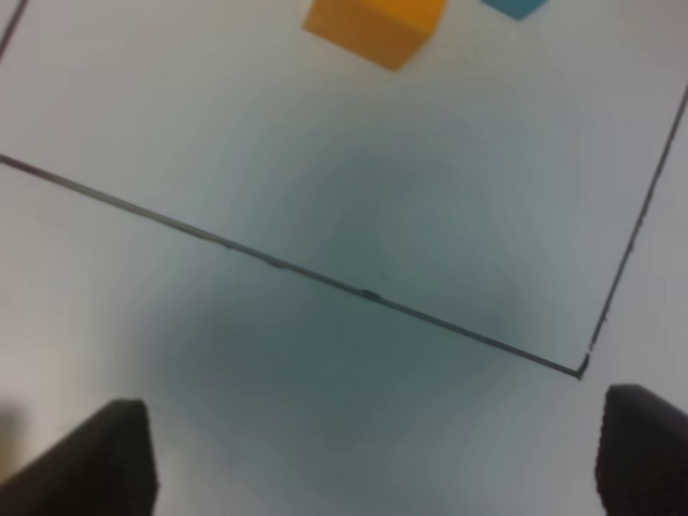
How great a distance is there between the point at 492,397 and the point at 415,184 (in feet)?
0.282

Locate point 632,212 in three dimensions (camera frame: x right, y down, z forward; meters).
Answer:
(0.115, -0.019, 0.265)

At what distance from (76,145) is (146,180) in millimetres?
25

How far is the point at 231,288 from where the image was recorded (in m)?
0.231

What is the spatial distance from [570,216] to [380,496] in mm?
129

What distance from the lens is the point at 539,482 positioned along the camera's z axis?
252mm

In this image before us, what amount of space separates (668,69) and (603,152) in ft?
0.152

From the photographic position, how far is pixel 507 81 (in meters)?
0.255

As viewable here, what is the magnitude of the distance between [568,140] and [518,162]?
2.3 cm

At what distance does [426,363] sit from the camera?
244 millimetres

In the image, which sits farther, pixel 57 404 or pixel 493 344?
pixel 493 344

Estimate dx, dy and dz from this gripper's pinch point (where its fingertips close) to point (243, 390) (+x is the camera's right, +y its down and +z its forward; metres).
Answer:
(-0.038, 0.016, 0.110)

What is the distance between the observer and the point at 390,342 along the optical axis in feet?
0.793

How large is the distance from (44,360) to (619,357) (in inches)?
8.35

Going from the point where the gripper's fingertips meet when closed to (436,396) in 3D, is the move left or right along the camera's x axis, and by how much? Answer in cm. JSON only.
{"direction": "right", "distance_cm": 3.1}

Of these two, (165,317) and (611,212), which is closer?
(165,317)

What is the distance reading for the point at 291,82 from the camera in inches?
9.37

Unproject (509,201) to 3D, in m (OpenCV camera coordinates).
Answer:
(0.063, -0.022, 0.253)

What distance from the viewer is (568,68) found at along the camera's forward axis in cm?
26.1

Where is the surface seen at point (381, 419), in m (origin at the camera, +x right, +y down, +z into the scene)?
(0.013, 0.059, 0.240)

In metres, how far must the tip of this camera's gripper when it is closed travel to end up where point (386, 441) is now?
0.126

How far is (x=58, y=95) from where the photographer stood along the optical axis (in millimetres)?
221

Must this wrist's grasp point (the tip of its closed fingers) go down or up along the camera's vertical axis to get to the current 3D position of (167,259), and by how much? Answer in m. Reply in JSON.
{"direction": "up", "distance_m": 0.030}

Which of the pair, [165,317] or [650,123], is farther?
[650,123]

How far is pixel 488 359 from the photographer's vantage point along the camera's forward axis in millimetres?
250
